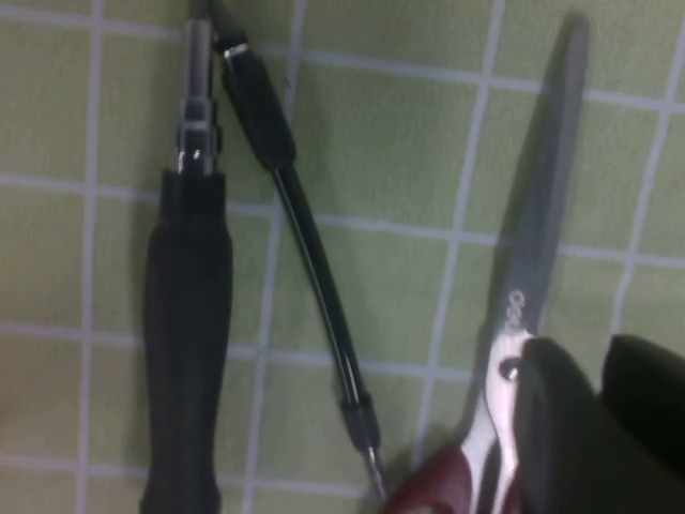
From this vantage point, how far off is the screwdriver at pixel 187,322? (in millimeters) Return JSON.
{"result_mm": 165}
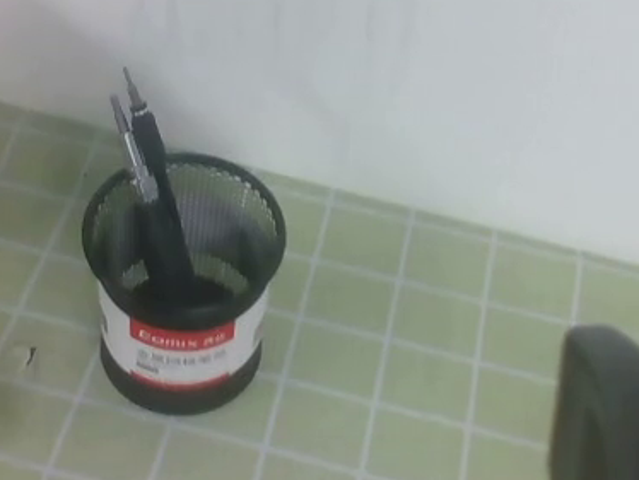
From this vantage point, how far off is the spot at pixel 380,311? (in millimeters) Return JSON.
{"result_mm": 620}
